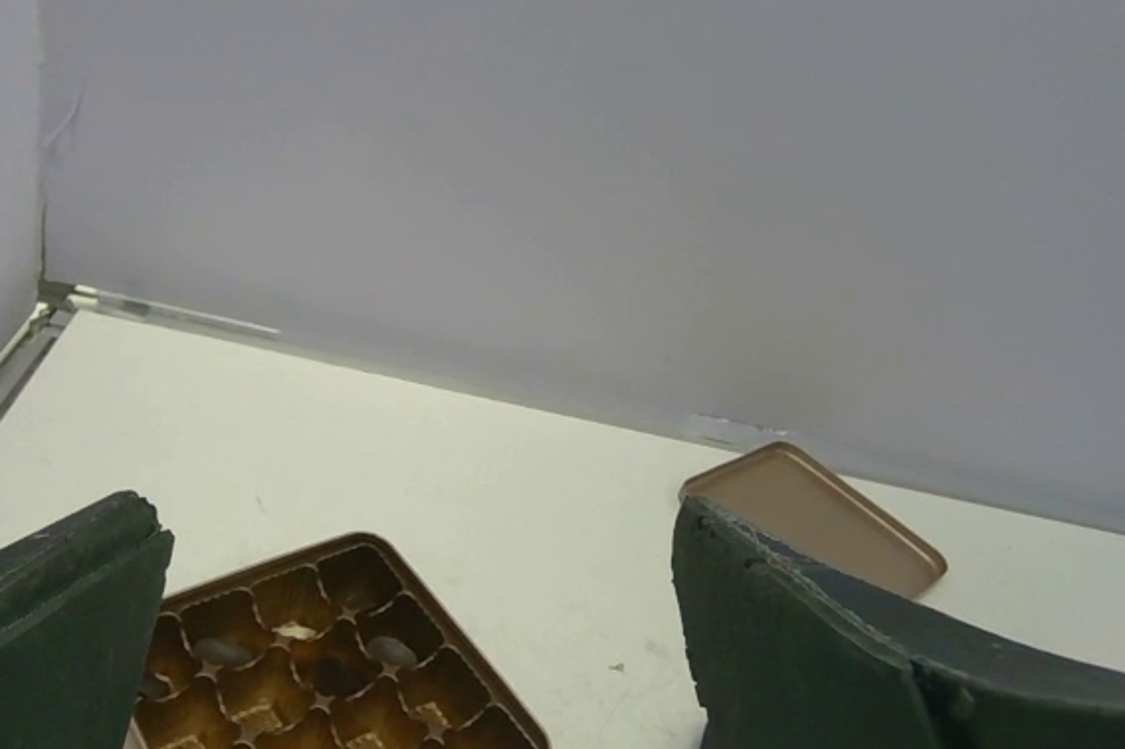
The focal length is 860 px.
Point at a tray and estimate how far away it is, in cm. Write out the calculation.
Location: (773, 486)
Edge pixels: (723, 463), (945, 570)
Size in the image = sqrt((945 - 723)**2 + (570 - 463)**2) = 246 px
True size ~ 20.8 cm
Depth = focal length * true size / size in the image = 860 * 20.8 / 246 = 72.7 cm
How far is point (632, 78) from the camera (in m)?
0.657
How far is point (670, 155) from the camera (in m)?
0.692
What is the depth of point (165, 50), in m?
0.651
